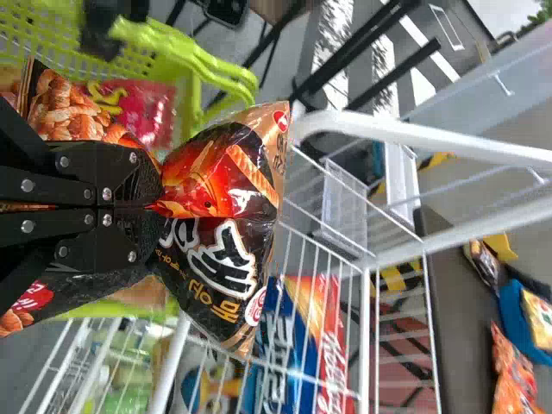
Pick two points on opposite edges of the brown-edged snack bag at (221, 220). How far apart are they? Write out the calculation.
True size: about 5.9 cm
Opposite edges: (153, 208), (273, 230)
Size in pixels = sqrt((273 - 153)^2 + (230 - 208)^2) = 122 px
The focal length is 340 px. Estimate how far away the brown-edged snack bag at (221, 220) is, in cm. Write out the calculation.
Distance from the camera = focal length * true size / size in pixels = 340 * 5.9 / 122 = 16.4 cm
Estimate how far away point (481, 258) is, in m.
1.151
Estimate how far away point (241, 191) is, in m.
0.161
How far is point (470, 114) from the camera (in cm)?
181.0
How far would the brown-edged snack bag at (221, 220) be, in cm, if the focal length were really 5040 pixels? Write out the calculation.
Distance from the camera = focal length * true size / size in pixels = 5040 * 5.9 / 122 = 243.7 cm
